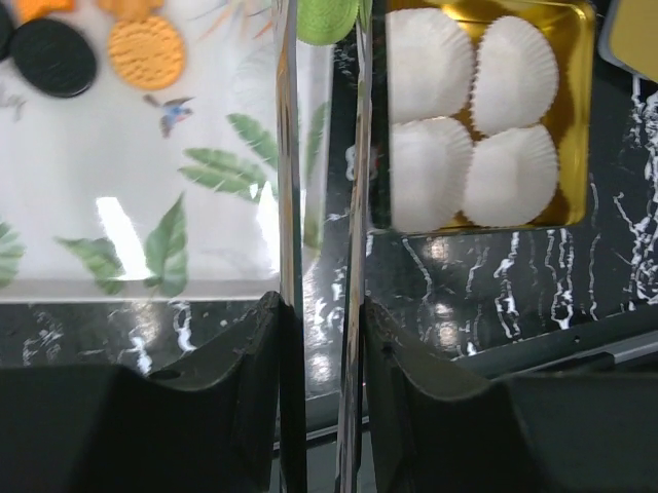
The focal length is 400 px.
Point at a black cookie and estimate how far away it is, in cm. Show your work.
Location: (53, 57)
Edges: (26, 78), (81, 37)
Size in pixels = √((81 - 26)² + (78 - 37)²) = 69 px
True size ≈ 4.2 cm
Distance from the camera = focal length × true size / size in pixels = 400 × 4.2 / 69 = 24.3 cm
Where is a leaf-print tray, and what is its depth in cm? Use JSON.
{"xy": [138, 194], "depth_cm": 27.8}
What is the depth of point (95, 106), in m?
0.264
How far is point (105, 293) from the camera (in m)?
0.272
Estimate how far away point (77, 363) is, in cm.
28.8
